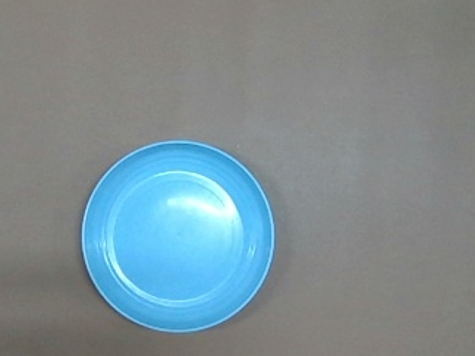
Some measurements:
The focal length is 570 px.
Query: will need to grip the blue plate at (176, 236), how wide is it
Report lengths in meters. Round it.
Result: Looks like 0.20 meters.
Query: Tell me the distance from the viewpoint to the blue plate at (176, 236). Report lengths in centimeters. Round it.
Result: Roughly 60 centimeters from the viewpoint.
